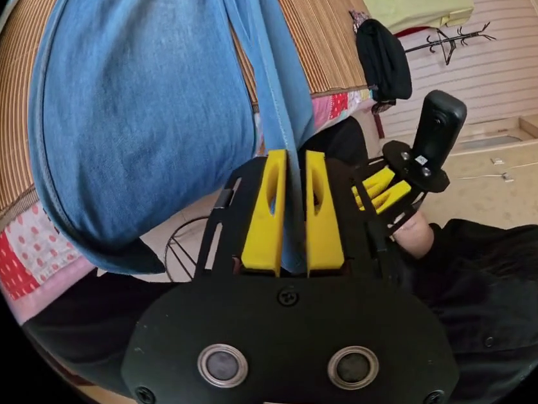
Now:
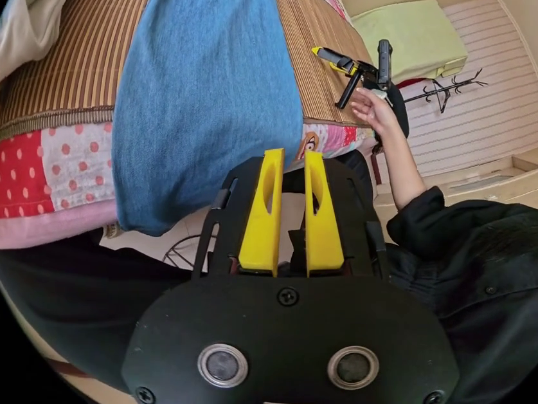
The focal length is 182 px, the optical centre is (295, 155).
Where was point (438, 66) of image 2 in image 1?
[442, 15]
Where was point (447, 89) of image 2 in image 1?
[453, 40]
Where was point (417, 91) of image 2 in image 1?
[420, 40]
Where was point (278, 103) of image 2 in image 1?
[231, 83]
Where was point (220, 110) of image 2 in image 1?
[143, 123]
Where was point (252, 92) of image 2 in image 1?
[190, 81]
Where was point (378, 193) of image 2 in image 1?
[381, 148]
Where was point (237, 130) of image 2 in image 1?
[172, 138]
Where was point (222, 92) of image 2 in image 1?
[145, 97]
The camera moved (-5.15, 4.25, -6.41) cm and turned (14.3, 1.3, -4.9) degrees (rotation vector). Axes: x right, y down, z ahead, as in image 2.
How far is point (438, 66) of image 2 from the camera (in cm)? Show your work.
In image 1: (442, 15)
Lens distortion: too large to triangulate
Depth by eye ≈ 146.5 cm
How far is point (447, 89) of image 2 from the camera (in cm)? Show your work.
In image 1: (453, 40)
Lens distortion: too large to triangulate
Depth by eye ≈ 154.8 cm
